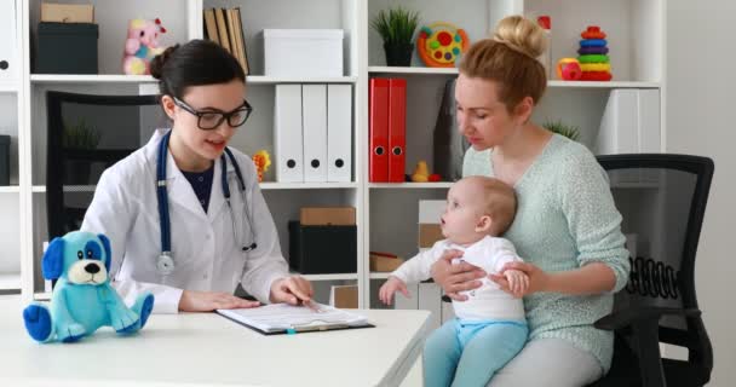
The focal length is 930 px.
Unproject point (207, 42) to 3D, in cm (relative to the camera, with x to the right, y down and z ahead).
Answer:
(-37, -34, 212)

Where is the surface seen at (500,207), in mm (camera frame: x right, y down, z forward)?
(294, 31, 2070)

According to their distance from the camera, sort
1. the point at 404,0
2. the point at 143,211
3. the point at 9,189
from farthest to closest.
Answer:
the point at 404,0 > the point at 9,189 > the point at 143,211

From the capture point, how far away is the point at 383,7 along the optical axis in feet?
12.4

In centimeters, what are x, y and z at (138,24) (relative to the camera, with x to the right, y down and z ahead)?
(-84, -62, 340)

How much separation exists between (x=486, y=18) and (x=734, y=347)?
1750 millimetres

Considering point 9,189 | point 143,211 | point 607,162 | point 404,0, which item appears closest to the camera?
point 143,211

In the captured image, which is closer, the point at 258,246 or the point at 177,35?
the point at 258,246

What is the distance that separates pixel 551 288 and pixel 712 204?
2282 millimetres

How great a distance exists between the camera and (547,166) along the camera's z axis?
208 centimetres

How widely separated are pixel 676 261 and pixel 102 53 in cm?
229

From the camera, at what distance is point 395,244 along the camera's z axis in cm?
383

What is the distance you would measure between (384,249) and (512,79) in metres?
1.82

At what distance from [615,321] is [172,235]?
3.13 ft

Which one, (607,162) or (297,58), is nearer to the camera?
(607,162)

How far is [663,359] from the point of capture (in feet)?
7.04

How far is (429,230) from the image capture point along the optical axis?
349cm

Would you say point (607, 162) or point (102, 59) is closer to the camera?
point (607, 162)

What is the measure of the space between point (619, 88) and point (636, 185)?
4.46ft

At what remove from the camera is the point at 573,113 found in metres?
3.93

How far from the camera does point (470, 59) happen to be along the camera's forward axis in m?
2.10

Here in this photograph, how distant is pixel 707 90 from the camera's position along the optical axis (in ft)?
12.8

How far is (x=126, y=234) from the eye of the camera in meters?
1.98
